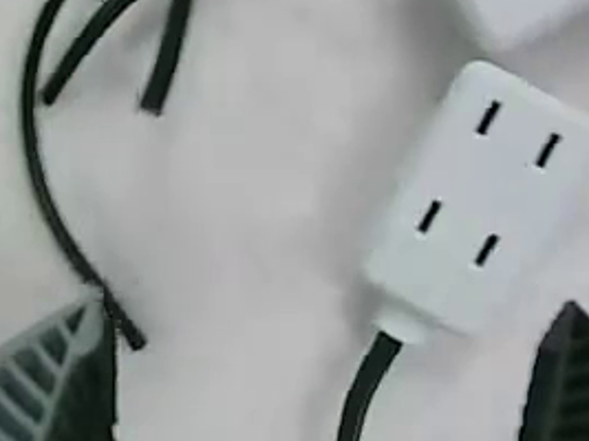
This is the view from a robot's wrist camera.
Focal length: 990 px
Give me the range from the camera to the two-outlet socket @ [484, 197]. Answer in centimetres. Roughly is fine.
20 cm

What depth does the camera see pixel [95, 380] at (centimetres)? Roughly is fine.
12 cm

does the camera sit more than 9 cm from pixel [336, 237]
yep

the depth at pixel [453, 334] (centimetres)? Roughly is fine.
21 cm

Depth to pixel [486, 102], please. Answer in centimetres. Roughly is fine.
20 cm

